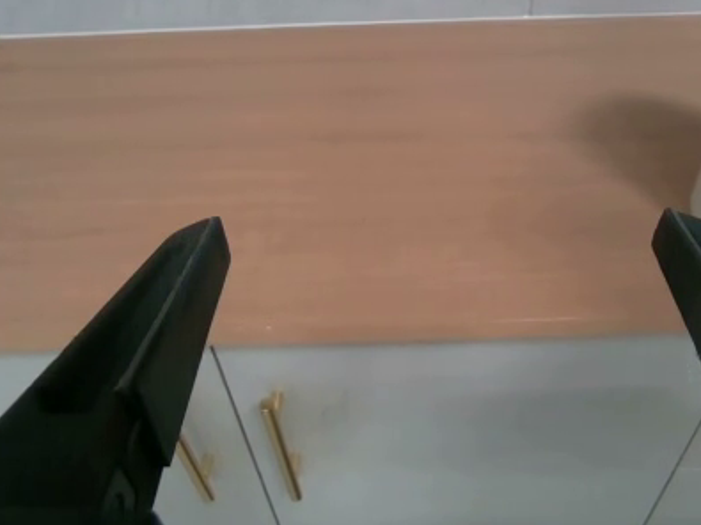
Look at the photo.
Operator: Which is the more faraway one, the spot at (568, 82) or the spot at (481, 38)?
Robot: The spot at (481, 38)
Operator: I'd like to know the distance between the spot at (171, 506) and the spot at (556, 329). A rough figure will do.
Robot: ~427 millimeters
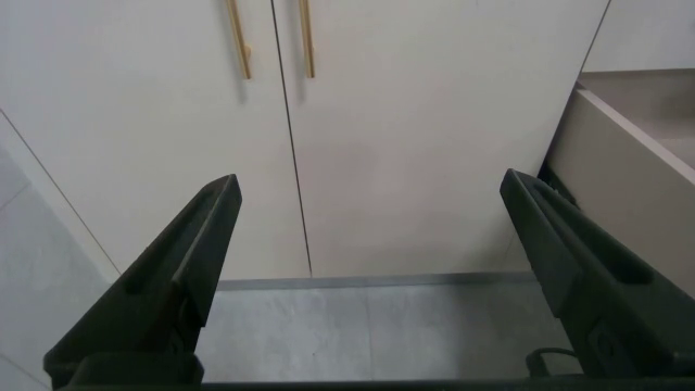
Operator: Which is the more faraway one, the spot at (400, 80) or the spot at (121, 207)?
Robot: The spot at (121, 207)
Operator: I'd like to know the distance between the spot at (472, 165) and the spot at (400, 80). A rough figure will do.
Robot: ~198 millimeters
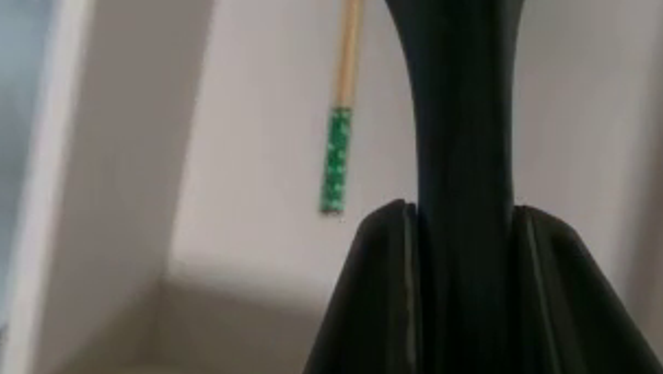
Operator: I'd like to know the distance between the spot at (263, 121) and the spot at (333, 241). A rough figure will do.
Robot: ~99 millimeters
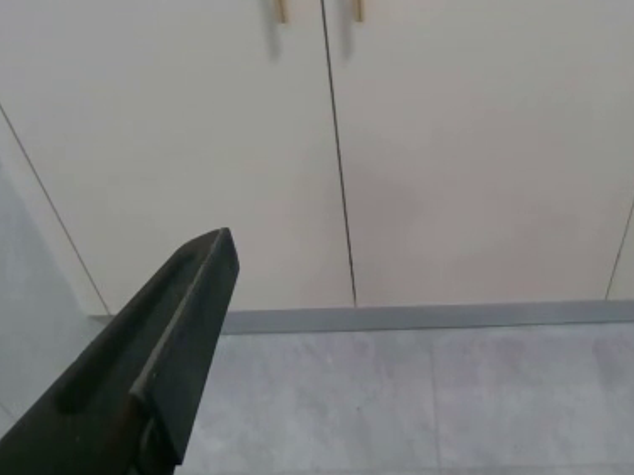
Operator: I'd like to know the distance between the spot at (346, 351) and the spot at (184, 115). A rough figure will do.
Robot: ~489 millimeters
